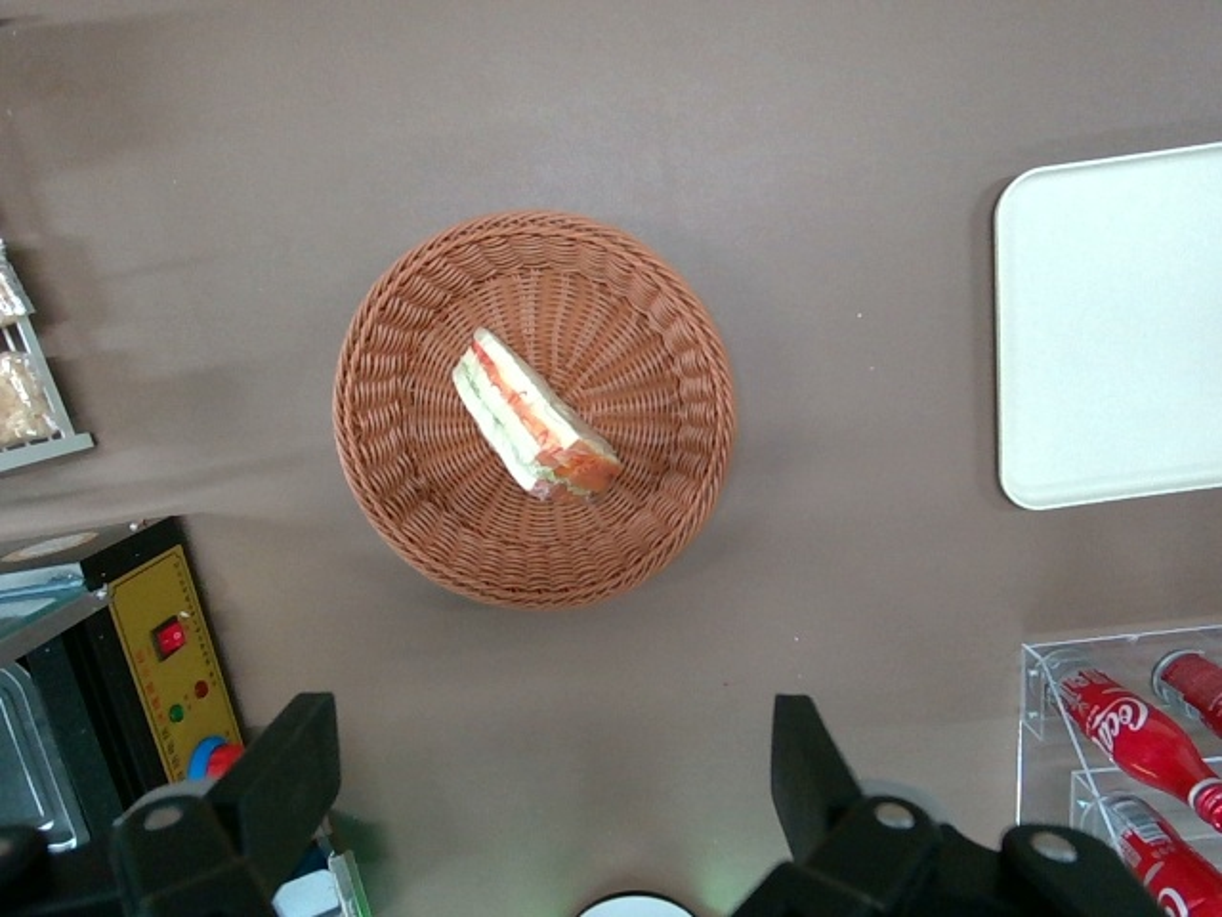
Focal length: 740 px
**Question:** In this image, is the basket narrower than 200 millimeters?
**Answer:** No

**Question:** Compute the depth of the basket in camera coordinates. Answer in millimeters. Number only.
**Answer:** 561

